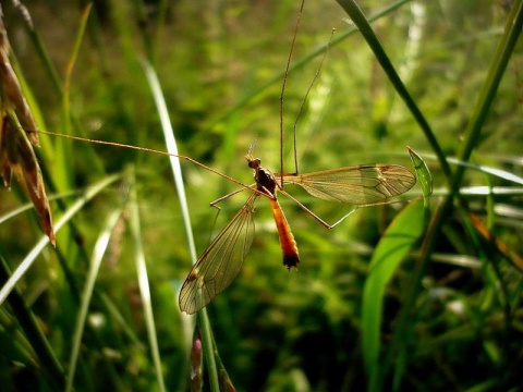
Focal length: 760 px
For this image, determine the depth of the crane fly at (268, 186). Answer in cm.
About 11 centimetres
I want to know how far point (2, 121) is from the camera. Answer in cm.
About 8 centimetres
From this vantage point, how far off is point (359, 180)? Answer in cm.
About 11 centimetres
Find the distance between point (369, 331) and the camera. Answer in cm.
About 11 centimetres
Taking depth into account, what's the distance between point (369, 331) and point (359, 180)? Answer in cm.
About 2 centimetres
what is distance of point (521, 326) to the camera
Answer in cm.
About 13 centimetres
